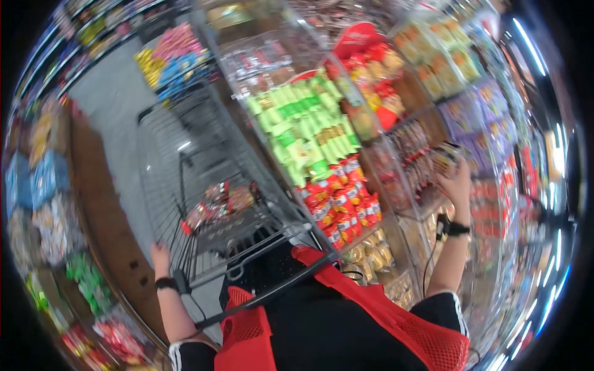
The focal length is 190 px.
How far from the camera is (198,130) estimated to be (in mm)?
1203

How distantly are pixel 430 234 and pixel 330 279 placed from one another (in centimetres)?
41.1

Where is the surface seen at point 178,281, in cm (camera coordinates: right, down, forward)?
(-30.0, 27.5, 38.1)

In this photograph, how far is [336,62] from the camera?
48.8 centimetres

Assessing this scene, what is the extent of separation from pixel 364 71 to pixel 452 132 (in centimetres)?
39.5

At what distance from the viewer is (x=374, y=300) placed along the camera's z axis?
28.1 cm

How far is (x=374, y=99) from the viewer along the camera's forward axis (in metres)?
0.507

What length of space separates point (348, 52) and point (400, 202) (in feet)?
1.865

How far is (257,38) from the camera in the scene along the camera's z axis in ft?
2.186

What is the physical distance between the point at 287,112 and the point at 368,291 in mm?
532

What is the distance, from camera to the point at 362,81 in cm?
49.6

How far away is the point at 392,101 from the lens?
0.560m

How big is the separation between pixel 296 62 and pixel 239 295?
2.916 feet

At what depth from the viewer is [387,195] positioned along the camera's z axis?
66.3 cm

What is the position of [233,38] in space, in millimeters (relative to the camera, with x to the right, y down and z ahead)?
(-376, -889, 931)

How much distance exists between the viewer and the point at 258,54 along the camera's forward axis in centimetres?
68.2

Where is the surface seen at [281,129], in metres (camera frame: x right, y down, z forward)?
(-0.030, -0.137, 0.521)

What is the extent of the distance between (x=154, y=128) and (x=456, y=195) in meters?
1.175
